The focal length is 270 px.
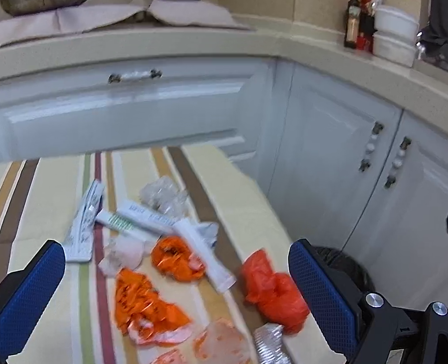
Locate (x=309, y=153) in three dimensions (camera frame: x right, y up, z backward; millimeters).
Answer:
(238, 74, -726)

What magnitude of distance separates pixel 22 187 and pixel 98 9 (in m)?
0.455

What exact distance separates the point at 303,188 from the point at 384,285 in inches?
14.33

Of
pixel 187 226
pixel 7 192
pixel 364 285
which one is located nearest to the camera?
pixel 187 226

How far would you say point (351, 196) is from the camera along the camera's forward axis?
628 mm

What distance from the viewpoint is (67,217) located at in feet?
1.081

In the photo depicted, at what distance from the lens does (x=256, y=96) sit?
0.761 meters

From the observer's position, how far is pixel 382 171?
53.4cm

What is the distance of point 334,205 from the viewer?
0.683 meters

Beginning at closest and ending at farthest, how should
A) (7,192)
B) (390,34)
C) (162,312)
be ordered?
(162,312)
(7,192)
(390,34)

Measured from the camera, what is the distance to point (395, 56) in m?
0.727

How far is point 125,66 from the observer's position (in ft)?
1.699

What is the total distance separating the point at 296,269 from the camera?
11.0 cm

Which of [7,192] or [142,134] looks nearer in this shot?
[7,192]

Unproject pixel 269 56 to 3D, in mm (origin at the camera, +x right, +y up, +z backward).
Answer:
(135, 343, -695)

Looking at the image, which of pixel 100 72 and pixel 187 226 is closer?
pixel 187 226

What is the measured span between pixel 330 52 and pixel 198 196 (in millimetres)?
447

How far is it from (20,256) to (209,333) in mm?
244

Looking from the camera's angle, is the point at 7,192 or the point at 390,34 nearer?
the point at 7,192

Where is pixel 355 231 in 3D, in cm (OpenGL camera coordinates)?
(34.0, -12.8, -63.4)

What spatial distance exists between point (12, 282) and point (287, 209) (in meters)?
0.844

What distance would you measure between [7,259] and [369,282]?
28.26 inches

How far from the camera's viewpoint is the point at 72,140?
0.548 metres
